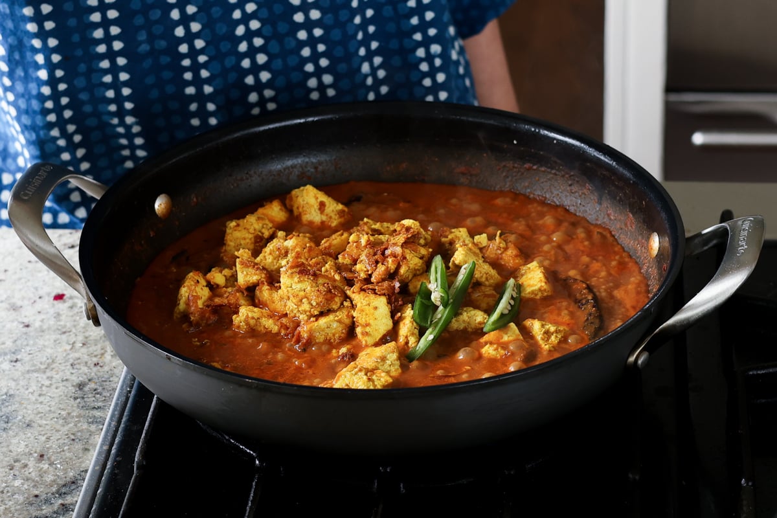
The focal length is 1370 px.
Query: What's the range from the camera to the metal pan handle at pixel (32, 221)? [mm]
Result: 690 mm, roughly.
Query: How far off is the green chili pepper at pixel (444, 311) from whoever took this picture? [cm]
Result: It's roughly 71.2 cm from the lens.
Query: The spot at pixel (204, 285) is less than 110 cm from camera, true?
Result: yes
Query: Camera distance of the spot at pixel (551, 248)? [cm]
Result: That's 79.2 cm.
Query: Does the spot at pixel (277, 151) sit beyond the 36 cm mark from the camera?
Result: yes
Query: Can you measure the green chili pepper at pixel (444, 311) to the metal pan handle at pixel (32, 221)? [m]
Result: Around 0.214 m, point to point.
